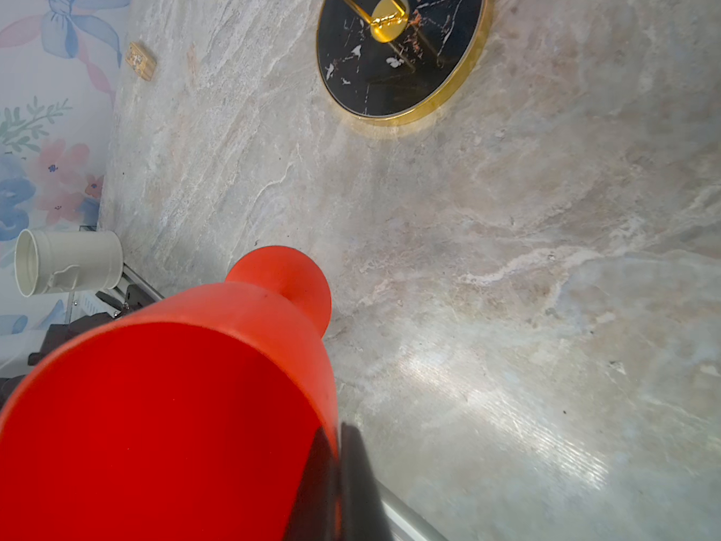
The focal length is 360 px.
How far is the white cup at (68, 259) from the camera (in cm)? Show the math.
Physical span ≈ 8.6 cm
Opposite edges: (67, 231), (70, 292)
Span in pixels = √((70 - 67)² + (292 - 231)²) = 61 px
Depth = focal length · physical span / span in pixels = 360 · 8.6 / 61 = 50.8 cm
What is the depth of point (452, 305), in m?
0.292
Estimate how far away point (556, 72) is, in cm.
25.1
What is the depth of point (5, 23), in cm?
51.1
